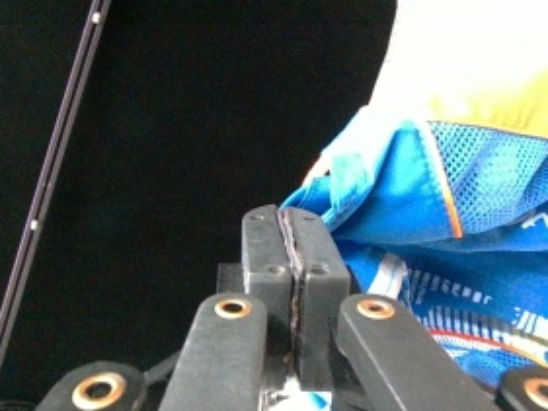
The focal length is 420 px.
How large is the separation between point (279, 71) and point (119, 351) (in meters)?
0.884

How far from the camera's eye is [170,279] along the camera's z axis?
1.146m

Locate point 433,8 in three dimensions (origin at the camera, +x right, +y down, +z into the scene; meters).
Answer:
(0.208, -0.259, 0.578)

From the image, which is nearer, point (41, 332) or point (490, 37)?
point (490, 37)

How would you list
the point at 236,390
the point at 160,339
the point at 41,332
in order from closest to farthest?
the point at 236,390 → the point at 41,332 → the point at 160,339

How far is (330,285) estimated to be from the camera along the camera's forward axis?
0.270 feet

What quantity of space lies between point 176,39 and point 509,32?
76.8 cm

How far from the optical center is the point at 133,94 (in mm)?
1007

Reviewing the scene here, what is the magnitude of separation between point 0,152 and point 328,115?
84.2 centimetres

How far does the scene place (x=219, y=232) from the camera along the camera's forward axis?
46.03 inches

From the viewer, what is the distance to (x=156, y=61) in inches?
39.93

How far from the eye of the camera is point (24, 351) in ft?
3.395

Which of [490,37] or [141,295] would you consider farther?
[141,295]

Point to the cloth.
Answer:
[513, 236]

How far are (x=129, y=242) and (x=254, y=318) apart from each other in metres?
1.079

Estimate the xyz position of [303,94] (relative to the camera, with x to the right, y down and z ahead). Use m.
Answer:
(0.077, -0.303, 1.175)

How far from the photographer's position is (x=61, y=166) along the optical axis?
97.4cm

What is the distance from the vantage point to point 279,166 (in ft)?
3.919
